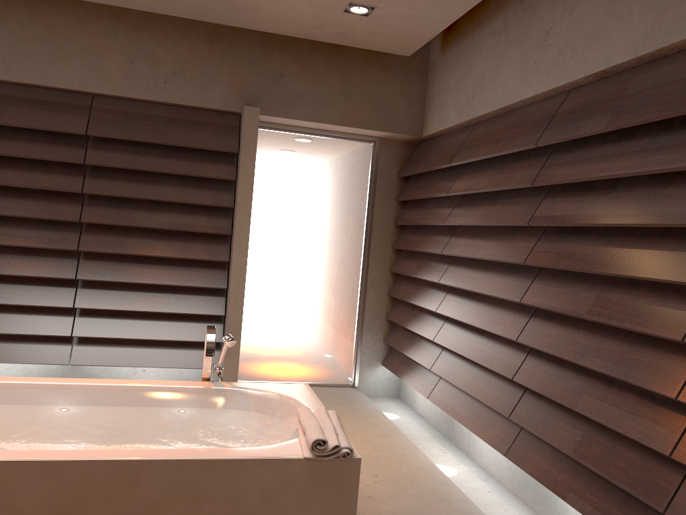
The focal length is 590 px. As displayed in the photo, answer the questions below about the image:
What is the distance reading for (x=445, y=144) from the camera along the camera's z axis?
4.14 metres

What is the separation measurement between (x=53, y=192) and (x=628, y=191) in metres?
3.43

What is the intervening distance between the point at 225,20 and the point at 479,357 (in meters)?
2.60

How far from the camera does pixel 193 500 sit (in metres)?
1.77

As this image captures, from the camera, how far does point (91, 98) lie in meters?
3.99

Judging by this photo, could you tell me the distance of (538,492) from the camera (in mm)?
2902

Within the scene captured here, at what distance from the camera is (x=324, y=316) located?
469 centimetres

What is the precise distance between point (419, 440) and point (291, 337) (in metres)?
1.33

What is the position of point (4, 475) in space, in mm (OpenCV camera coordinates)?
(-934, 600, 1639)

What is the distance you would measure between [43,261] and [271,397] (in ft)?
7.25

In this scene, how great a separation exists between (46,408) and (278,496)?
111 cm

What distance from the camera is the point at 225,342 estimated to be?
2.63 meters

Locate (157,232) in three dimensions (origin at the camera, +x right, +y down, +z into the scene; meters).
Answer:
(-1.27, -0.17, 4.08)

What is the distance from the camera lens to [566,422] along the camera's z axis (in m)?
2.55

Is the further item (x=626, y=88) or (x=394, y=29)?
(x=394, y=29)

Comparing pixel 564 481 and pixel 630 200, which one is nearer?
pixel 630 200

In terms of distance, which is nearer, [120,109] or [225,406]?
[225,406]

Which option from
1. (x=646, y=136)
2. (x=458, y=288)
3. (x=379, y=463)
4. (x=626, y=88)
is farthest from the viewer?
(x=458, y=288)

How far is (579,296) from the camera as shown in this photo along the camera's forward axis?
251cm

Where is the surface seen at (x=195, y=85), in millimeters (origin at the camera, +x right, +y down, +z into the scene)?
(-1015, -1181, 4084)

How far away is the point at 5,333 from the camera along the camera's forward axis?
3811mm

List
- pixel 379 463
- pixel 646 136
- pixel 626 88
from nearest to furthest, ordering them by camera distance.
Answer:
pixel 646 136 → pixel 626 88 → pixel 379 463

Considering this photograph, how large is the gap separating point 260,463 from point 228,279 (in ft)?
8.28
